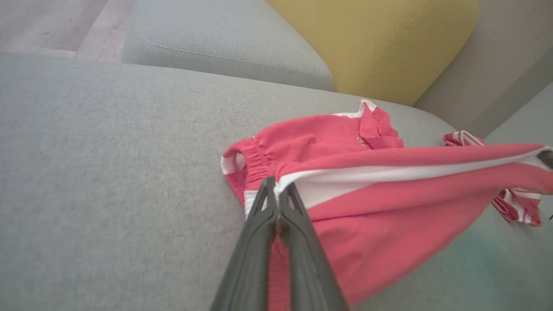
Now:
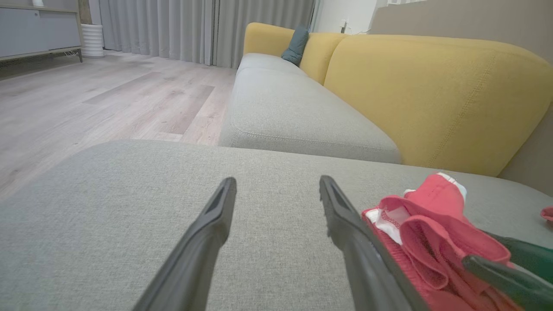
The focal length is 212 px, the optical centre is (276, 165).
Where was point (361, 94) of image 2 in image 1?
[301, 10]
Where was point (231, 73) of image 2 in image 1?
out of view
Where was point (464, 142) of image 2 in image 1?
[391, 71]
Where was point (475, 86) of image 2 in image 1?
[411, 10]
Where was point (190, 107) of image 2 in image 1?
[83, 12]
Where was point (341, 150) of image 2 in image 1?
[276, 74]
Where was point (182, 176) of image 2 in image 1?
[51, 103]
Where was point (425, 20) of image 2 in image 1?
out of view
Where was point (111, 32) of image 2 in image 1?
out of view
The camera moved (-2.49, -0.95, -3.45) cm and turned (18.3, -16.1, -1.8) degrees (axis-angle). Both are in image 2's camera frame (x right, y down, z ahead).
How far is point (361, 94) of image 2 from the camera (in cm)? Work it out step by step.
Same point in image 1: (301, 10)
Lens distortion: small
With the camera's turn undone = (301, 10) rotated by (-18.3, 16.1, 1.8) degrees = (360, 92)
Parallax in y = 92 - 94 = -2 px, too small to triangulate
Depth by eye ≈ 101.5 cm
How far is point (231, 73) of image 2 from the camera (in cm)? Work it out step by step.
Same point in image 1: out of view, so can't triangulate
Depth by eye ≈ 302.0 cm
